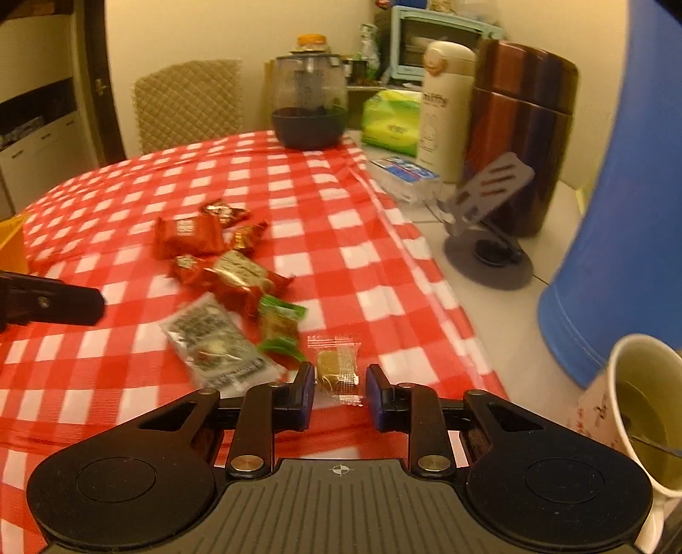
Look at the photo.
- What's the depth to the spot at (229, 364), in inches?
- The spot at (229, 364) appears at a camera distance of 6.1 in.
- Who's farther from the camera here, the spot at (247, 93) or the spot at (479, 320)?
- Seen from the camera, of the spot at (247, 93) and the spot at (479, 320) the further one is the spot at (247, 93).
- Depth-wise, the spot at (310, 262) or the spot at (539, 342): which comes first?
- In the comparison between the spot at (310, 262) and the spot at (539, 342), the closer to the camera is the spot at (539, 342).
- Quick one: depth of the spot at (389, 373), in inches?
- The scene depth at the spot at (389, 373) is 7.1 in.
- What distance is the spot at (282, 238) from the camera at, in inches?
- The distance from the camera to the spot at (282, 238) is 11.1 in.
